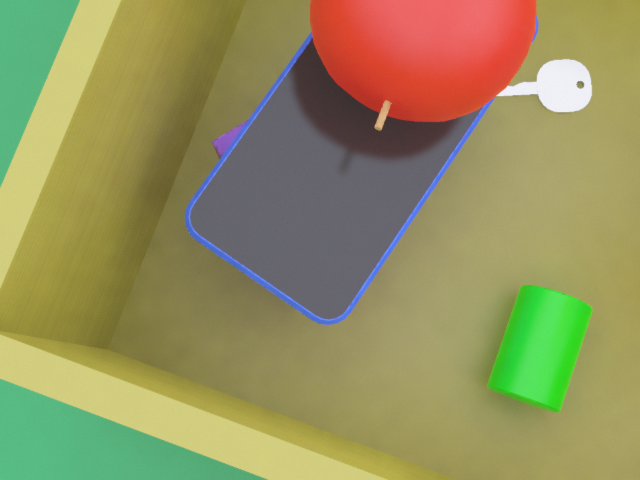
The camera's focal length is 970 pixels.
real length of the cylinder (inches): 1.9
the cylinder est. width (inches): 1.2
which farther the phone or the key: key
